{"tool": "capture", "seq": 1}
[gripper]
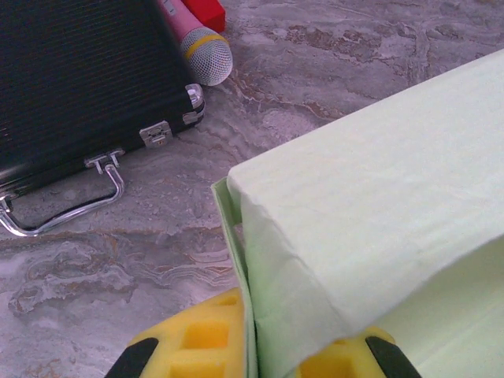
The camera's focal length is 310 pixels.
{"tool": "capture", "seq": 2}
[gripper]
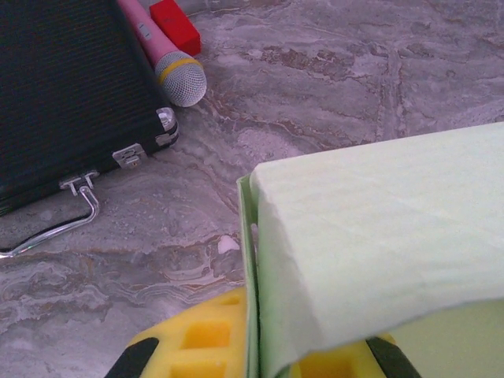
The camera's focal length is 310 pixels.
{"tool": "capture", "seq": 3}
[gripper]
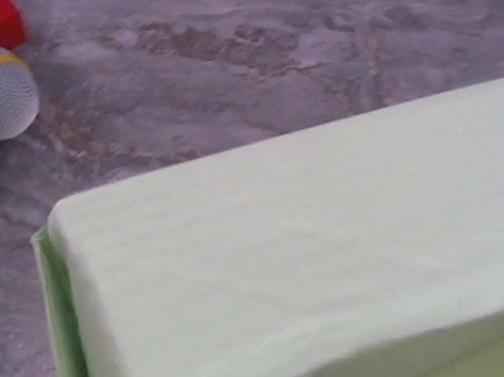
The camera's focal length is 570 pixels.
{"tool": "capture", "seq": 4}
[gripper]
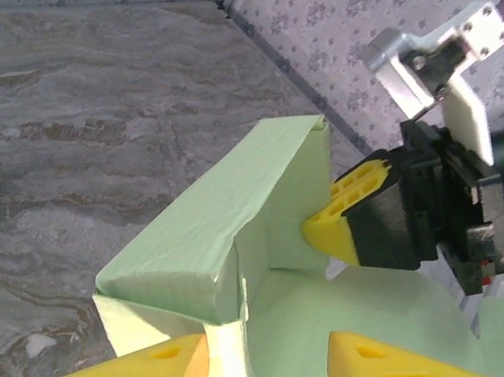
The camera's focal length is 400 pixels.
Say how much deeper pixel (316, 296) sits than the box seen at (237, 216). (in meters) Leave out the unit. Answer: 0.130
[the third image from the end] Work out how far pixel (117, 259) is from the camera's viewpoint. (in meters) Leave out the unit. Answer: 0.300
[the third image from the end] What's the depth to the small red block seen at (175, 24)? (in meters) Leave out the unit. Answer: 0.341
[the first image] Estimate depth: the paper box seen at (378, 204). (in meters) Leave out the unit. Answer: 0.083
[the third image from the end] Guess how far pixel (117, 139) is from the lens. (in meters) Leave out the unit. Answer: 0.267
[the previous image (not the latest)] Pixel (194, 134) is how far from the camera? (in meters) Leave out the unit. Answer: 0.395
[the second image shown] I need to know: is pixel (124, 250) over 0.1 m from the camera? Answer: Yep.
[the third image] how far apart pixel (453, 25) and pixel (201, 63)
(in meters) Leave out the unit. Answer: 0.223
